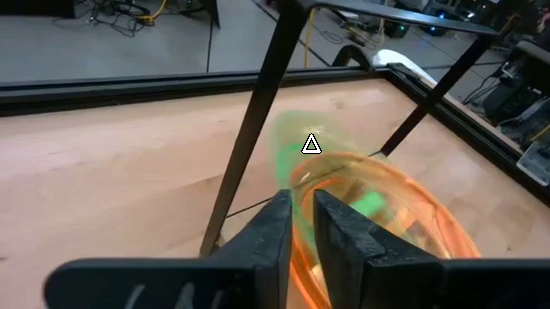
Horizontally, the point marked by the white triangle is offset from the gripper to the right.
